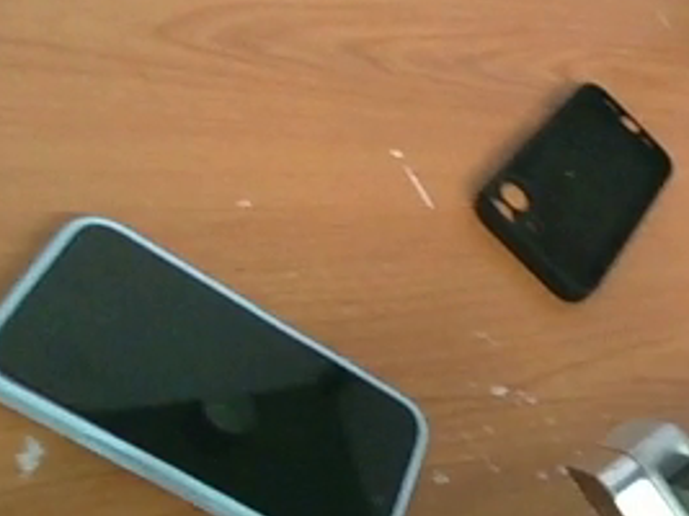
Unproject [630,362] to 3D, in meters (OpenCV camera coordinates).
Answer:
(0.141, 0.052, 0.485)

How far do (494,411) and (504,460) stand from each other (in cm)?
2.2

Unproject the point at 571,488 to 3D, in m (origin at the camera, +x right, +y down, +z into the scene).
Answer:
(0.097, 0.099, 0.424)

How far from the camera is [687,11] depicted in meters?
0.718

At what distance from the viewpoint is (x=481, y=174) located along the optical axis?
0.506m

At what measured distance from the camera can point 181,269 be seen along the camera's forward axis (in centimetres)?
37.9

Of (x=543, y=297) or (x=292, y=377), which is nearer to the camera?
(x=292, y=377)

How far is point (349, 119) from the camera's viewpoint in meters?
0.480

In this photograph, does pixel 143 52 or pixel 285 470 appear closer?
pixel 285 470

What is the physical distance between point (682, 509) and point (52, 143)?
0.273 m

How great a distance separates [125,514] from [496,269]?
0.212 meters

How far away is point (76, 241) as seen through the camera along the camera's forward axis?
0.364 metres

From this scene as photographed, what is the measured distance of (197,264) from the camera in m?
0.398

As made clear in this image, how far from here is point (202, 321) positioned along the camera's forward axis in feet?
1.216

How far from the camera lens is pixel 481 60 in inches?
21.88

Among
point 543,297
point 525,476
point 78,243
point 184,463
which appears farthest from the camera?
point 543,297

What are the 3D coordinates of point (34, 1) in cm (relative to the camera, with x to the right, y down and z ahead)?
(-12.2, -10.3, 43.0)

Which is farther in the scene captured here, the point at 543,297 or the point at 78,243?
the point at 543,297

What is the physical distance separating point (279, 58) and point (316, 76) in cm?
1.9

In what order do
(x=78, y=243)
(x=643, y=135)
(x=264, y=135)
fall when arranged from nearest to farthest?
(x=78, y=243) < (x=264, y=135) < (x=643, y=135)

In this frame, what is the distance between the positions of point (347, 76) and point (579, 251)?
0.472 feet

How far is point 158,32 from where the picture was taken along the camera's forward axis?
0.452 meters

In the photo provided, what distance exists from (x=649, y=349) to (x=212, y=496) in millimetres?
253
